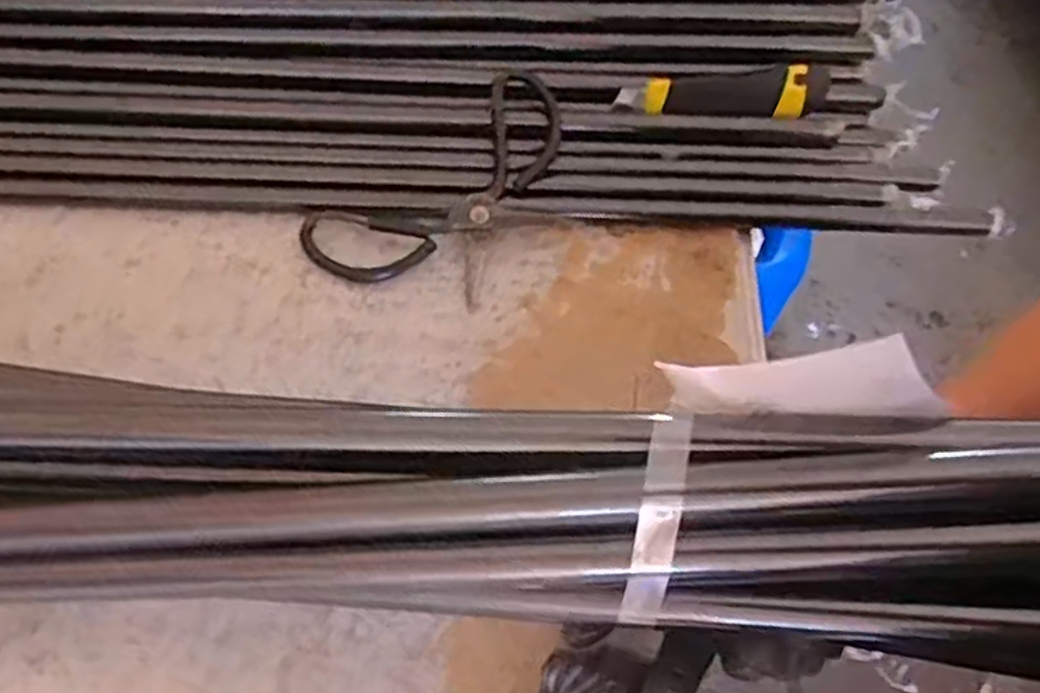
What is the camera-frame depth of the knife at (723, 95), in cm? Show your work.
Edges: (616, 106), (831, 84)
Real size parallel to the image plane ≈ 16.6 cm
Apparent size = √((831 - 616)² + (106 - 84)²) = 216 px
Focal length ≈ 860 px
Distance = focal length × real size / apparent size = 860 × 16.6 / 216 = 66.1 cm
